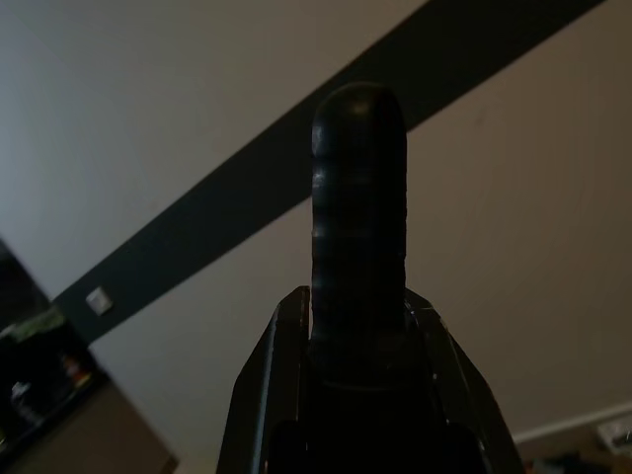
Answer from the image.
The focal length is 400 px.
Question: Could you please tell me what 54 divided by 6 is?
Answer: 54 divided by 6 is 9.

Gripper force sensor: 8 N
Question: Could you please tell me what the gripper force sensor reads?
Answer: It reads 8 N.

Question: How much more distant than the point at (346, 253) is the point at (474, 85)?
Answer: 75.1 cm

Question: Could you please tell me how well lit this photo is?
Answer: It's quite dim.

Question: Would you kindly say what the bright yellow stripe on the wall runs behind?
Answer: The stripe is actually dark, not yellow; it runs behind the ridged object.

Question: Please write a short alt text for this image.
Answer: A dark, ridged, round-tipped object stands upright in front of a pale wall in a dim room.

